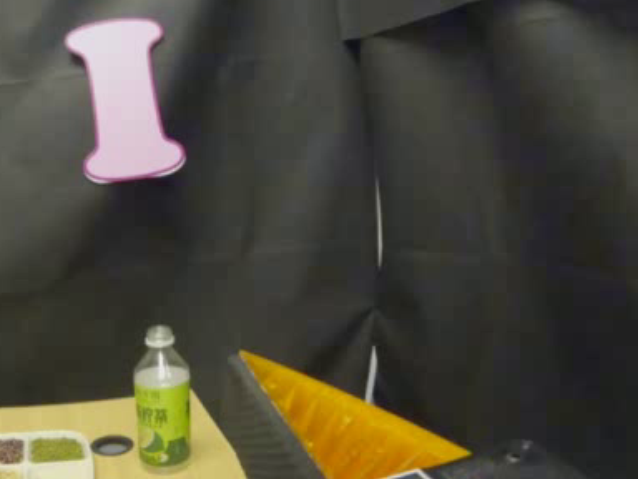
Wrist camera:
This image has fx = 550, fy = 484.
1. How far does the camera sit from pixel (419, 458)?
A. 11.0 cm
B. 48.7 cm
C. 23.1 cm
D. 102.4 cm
A
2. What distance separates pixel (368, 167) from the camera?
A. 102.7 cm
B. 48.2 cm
A
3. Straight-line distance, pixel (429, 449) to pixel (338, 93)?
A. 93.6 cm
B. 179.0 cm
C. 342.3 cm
A
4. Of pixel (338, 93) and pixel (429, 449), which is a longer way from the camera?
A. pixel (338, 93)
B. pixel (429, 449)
A
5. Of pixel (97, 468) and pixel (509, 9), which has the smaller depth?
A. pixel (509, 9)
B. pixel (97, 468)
B
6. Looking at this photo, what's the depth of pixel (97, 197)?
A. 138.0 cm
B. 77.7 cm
B
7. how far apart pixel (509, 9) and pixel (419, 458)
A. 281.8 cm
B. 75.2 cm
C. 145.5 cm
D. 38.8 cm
B
